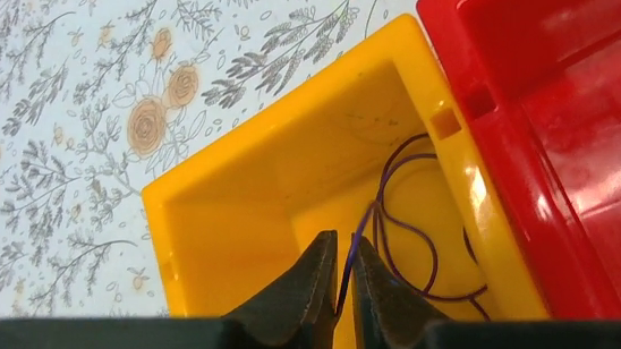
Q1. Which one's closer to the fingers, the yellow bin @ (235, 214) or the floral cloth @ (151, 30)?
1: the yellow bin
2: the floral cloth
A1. 1: the yellow bin

